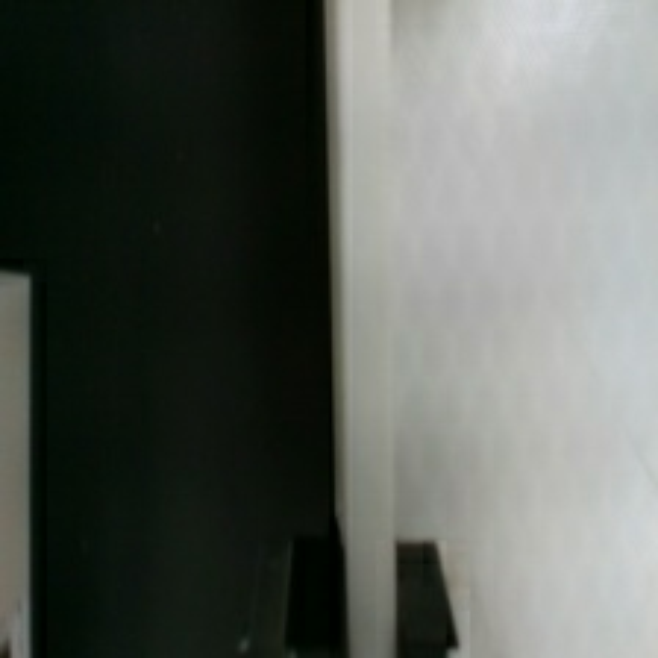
real distance the point at x=298, y=339 to the point at x=116, y=527 = 0.045 m
camera-to-point at x=116, y=527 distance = 0.101 m
the point at x=280, y=69 distance from viewpoint = 0.093 m
the point at x=298, y=339 depth (from camera) = 0.103 m
distance from the point at x=7, y=553 to the point at x=198, y=421 = 0.038 m
